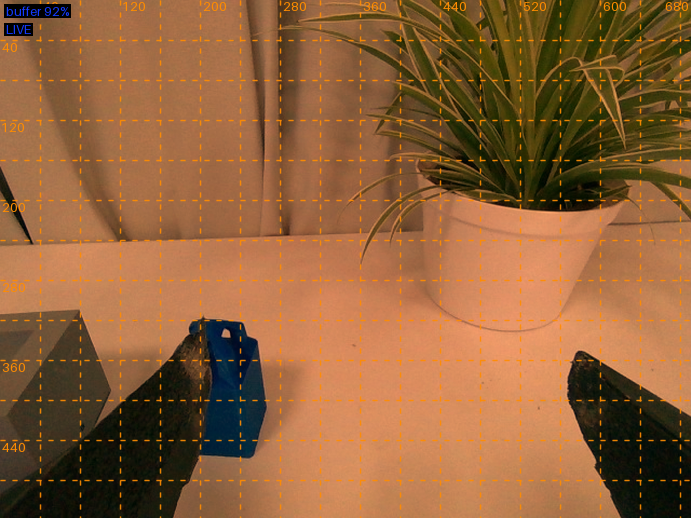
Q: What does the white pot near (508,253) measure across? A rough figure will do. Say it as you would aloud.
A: fourteen centimetres
